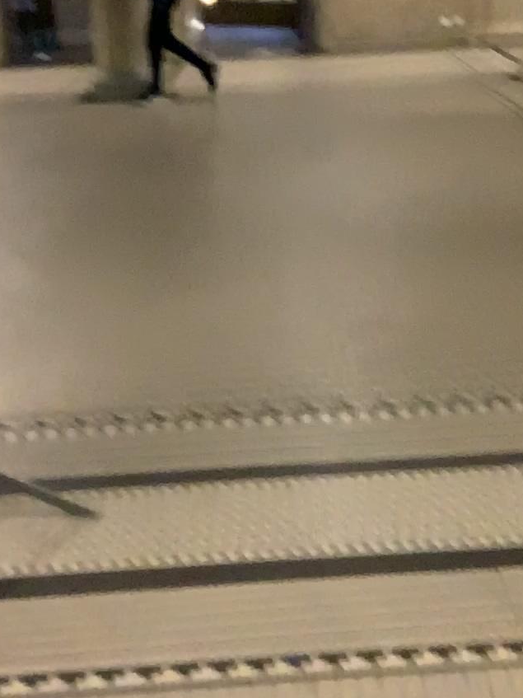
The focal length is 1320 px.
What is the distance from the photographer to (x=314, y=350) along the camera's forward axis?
4.95 metres

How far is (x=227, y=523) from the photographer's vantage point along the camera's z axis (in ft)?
11.9

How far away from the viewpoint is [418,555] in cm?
338

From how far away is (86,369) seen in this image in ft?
15.9

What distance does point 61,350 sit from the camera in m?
5.03

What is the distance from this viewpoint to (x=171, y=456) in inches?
162

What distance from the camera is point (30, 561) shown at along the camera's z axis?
3.44m
